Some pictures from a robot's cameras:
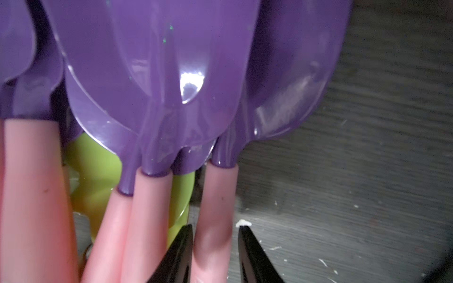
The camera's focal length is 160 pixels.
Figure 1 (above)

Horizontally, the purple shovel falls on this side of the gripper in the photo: left
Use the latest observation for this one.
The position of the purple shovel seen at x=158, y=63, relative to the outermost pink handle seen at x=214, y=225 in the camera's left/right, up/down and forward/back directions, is 2.1 centimetres to the left, 6.7 centimetres up and 2.0 centimetres back.
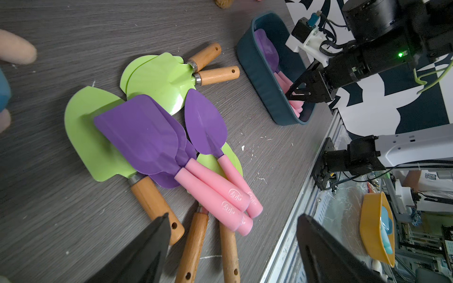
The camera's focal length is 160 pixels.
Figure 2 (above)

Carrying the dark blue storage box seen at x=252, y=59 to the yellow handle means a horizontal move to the left in the frame.
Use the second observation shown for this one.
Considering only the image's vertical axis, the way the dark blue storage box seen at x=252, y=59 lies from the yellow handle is up.
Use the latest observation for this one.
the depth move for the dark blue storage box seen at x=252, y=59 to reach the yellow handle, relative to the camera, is closer
